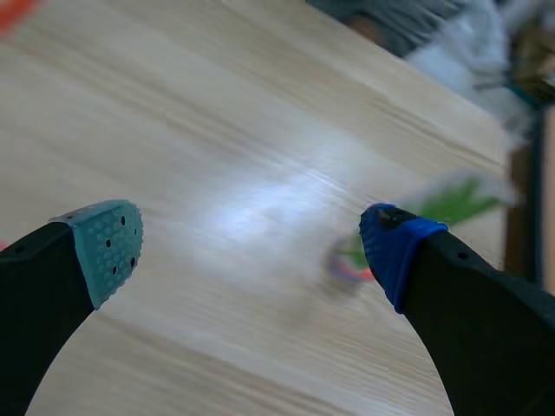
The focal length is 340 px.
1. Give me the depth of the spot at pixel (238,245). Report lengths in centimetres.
~29.5 cm
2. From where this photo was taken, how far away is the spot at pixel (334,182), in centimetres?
~35.1 cm
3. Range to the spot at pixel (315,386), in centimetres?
~27.5 cm
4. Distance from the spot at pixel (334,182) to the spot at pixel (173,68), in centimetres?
~19.7 cm
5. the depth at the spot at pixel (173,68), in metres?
~0.332 m
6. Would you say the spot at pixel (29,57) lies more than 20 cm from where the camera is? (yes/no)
yes
